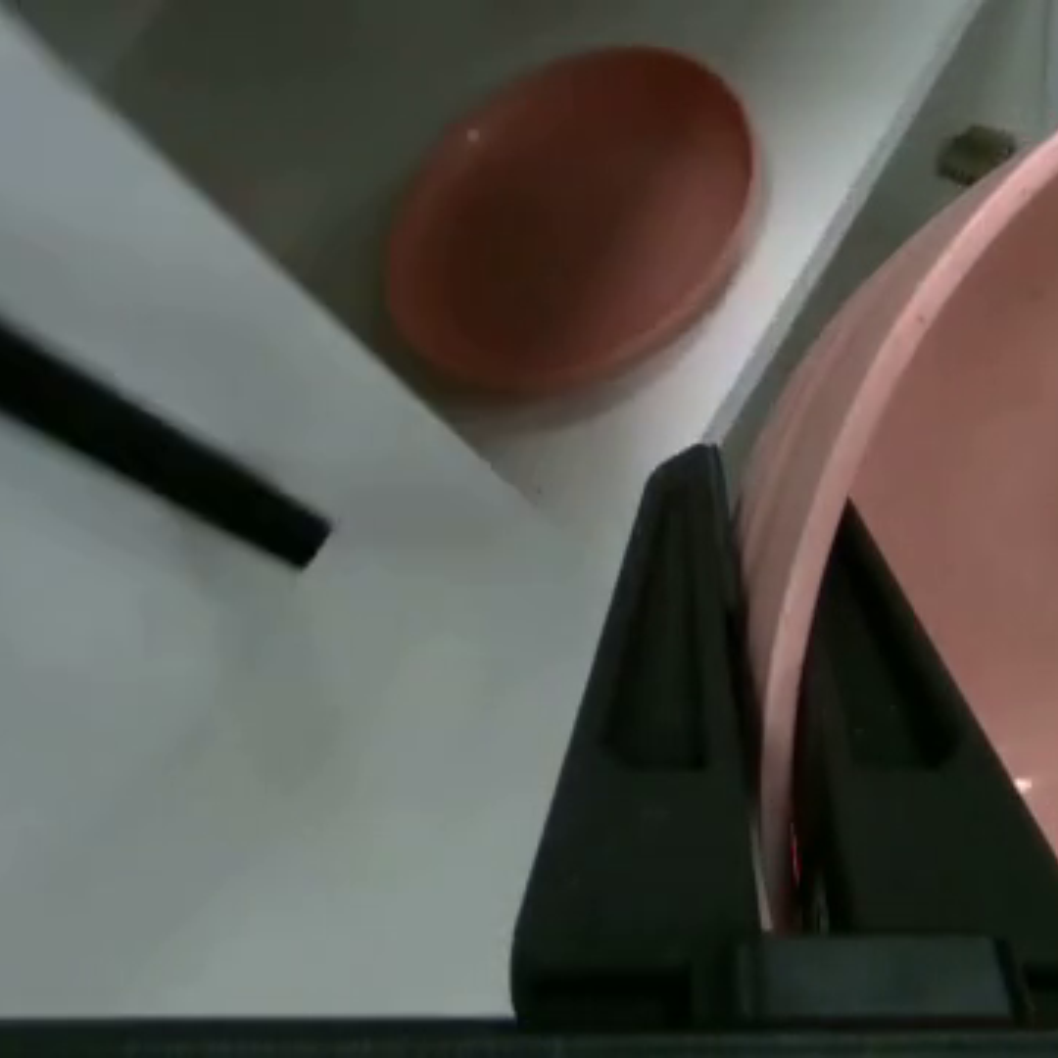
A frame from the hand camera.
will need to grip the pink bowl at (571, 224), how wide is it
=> 16.4cm or so.
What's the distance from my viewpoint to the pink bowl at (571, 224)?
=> 39.2cm from the camera.
